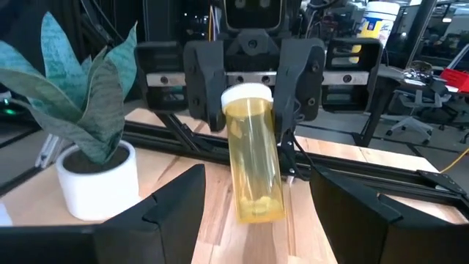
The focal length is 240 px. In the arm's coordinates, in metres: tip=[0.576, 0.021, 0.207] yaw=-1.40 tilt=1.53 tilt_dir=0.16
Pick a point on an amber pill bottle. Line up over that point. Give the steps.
Amber pill bottle: pixel (253, 157)
Going straight down, the gripper lands at: (262, 172)
Gap right in the picture ≈ -0.004 m
Gap up in the picture ≈ 0.005 m
Picture right, in the arm's axes = (cos(yaw), sin(yaw)) = (cos(-1.40), sin(-1.40)) = (0.170, -0.985)
Picture up, in the arm's axes = (-sin(yaw), cos(yaw)) = (0.985, 0.170)
Move = gap right * picture right + gap up * picture up = -0.004 * (0.170, -0.985) + 0.005 * (0.985, 0.170) = (0.004, 0.005) m
Goal = tip + move = (0.576, 0.021) + (0.004, 0.005) = (0.580, 0.026) m
Distance to move = sqrt(0.004^2 + 0.005^2) = 0.006 m
Lined up already (within 0.02 m)? 0.006 < 0.02, so yes
